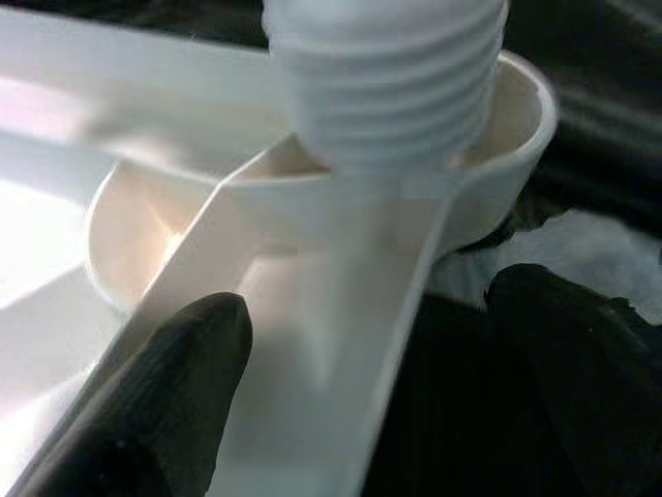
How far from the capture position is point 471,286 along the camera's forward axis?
0.118 metres

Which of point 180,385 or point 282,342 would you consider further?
point 282,342

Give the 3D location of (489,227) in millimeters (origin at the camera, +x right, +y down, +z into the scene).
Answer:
(46, -6, 129)

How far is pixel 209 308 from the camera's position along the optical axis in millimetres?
84

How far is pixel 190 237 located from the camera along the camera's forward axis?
4.67 inches

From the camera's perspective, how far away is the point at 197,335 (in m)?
0.073

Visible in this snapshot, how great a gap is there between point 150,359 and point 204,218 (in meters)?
0.061

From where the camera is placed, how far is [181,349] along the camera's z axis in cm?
6.9

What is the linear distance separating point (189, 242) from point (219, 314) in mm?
42

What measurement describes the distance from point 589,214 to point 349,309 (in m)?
0.076

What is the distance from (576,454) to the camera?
7.2 cm

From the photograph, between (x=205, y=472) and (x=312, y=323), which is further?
(x=312, y=323)

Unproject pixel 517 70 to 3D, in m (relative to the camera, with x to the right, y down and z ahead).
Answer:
(0.053, -0.052, 0.125)

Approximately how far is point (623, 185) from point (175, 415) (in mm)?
137

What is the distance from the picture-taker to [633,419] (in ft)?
0.198

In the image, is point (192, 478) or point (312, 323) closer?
point (192, 478)

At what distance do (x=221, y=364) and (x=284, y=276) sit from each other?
0.162ft

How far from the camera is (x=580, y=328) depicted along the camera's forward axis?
71mm

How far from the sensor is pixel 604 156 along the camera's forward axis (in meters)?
0.132

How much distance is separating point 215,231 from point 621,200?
122mm

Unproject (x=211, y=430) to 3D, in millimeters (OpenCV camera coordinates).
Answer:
(-23, 33, 77)
